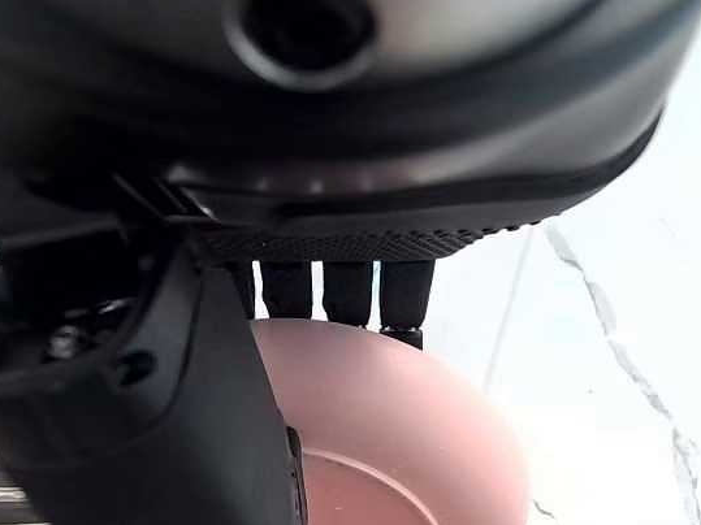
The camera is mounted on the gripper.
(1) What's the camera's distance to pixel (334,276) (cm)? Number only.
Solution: 15
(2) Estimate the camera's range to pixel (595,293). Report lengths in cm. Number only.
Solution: 40
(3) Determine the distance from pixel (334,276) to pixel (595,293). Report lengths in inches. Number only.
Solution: 14
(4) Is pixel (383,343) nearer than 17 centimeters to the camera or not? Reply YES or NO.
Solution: YES
